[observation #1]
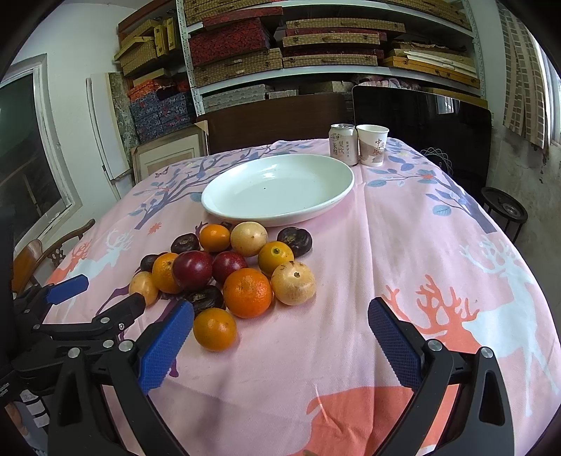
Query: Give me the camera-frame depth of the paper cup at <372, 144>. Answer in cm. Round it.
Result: 39
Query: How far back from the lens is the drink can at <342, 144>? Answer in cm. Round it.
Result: 41
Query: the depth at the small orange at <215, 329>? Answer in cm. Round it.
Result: 15
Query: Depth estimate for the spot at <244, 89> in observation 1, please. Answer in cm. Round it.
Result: 105
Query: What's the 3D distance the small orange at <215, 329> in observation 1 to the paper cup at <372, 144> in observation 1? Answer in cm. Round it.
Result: 43
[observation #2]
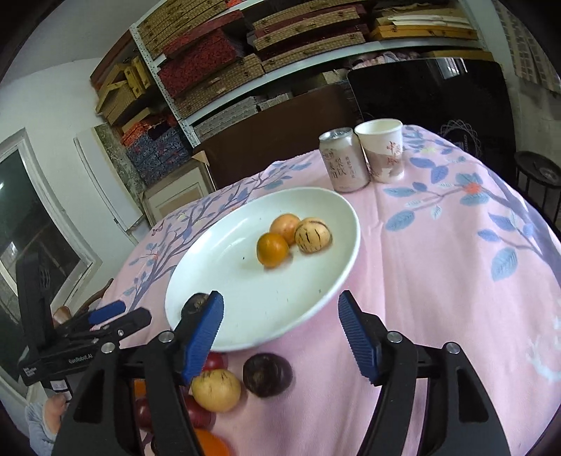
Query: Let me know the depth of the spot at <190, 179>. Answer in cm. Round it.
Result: 117
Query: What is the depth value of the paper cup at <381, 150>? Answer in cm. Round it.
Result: 26
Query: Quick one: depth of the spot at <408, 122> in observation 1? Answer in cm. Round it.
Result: 89
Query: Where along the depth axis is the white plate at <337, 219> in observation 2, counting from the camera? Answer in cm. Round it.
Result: 25
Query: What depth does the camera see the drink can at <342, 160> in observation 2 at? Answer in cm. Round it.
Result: 29
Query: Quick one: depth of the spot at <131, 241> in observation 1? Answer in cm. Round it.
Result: 33
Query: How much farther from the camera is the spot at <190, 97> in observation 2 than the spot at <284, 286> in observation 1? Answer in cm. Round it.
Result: 74
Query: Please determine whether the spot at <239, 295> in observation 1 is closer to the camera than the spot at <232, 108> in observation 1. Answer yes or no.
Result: yes
